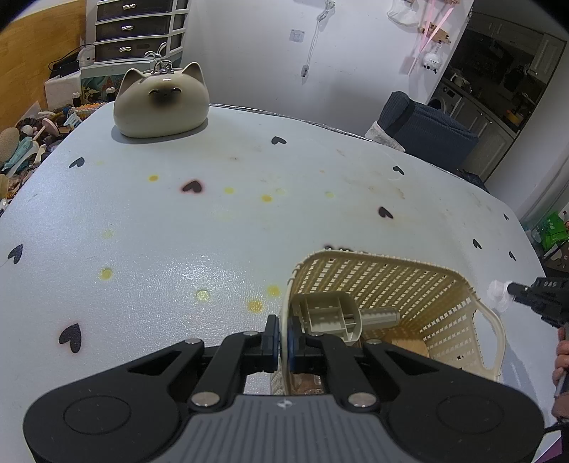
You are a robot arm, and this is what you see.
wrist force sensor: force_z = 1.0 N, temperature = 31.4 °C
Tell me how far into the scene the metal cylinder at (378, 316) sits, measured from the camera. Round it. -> 0.22 m.
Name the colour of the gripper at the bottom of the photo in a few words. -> Black
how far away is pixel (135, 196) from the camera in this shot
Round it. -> 0.30 m.
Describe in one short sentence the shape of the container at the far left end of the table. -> It is rounded and squat, with two pointed ears like a cat's head.
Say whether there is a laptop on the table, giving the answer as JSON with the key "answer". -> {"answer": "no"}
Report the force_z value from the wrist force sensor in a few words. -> 1.0 N
